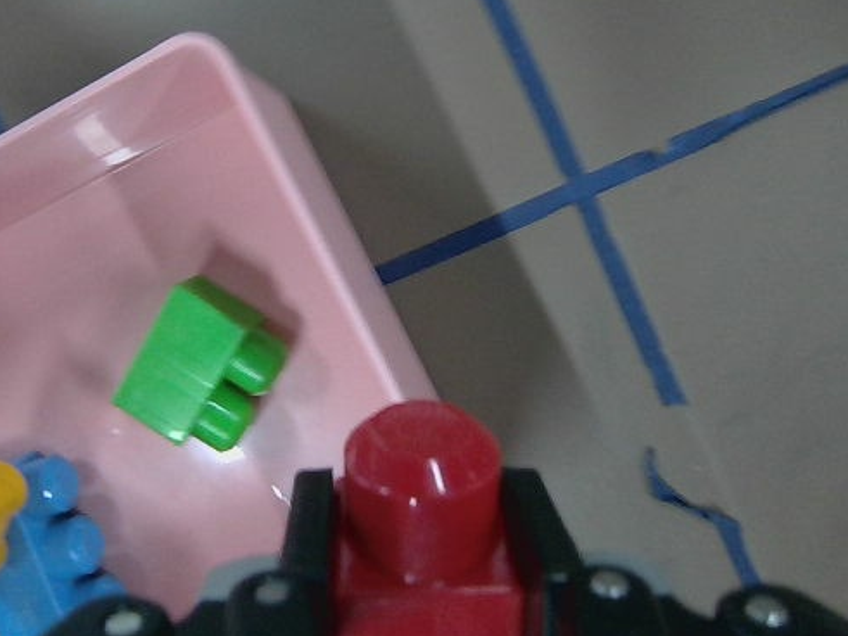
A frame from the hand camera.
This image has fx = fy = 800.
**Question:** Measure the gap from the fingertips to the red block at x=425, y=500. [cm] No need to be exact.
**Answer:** 3 centimetres.

